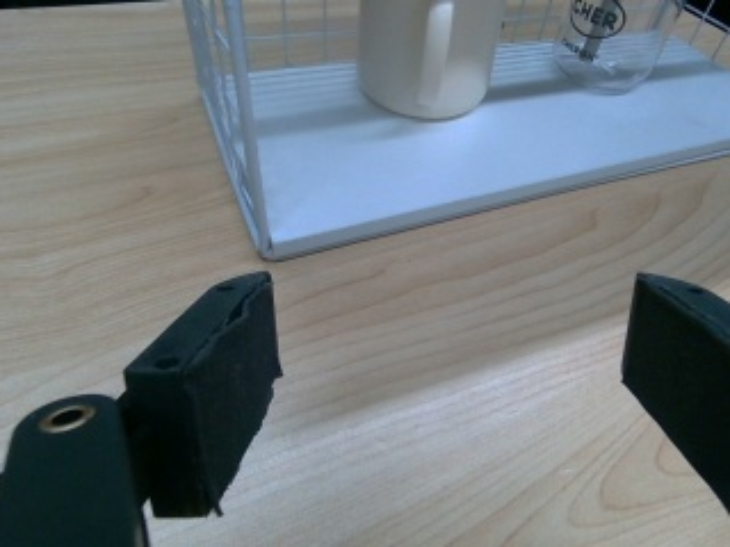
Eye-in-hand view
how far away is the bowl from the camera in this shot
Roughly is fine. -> Not visible
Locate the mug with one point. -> (427, 55)
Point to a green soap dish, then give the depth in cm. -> Green soap dish not found
